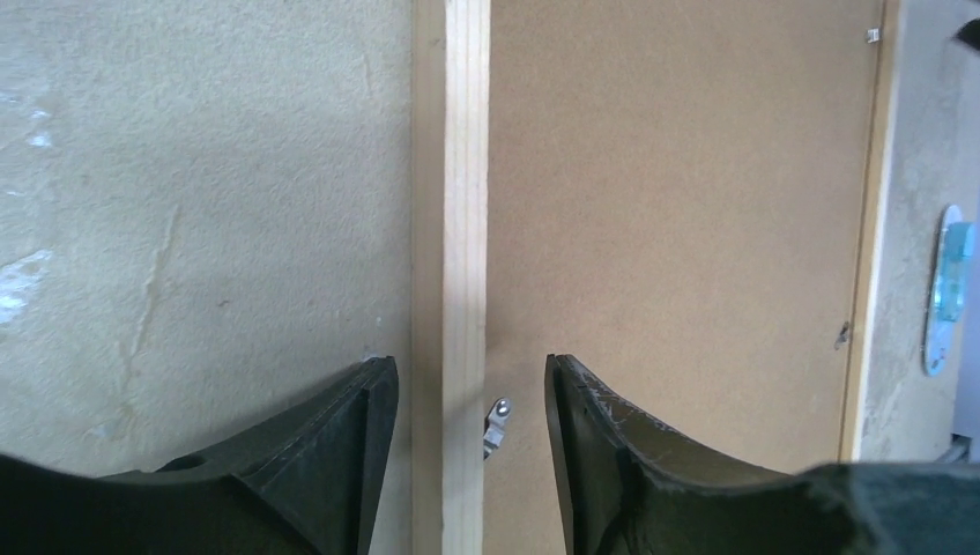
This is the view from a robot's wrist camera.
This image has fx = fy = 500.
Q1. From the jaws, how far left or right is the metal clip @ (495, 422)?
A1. right 0.3 in

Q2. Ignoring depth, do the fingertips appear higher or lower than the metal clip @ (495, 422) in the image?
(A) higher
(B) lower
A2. A

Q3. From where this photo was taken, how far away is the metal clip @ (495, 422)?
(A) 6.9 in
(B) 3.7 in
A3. A

